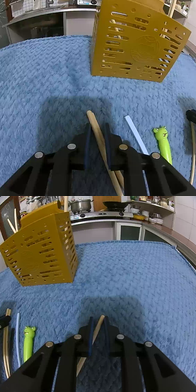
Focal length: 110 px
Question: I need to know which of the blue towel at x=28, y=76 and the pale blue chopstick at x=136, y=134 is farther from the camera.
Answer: the blue towel

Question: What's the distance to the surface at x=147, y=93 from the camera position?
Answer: about 6.8 inches

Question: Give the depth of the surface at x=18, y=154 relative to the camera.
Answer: about 3.5 inches

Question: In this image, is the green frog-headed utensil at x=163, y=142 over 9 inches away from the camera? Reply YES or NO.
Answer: NO

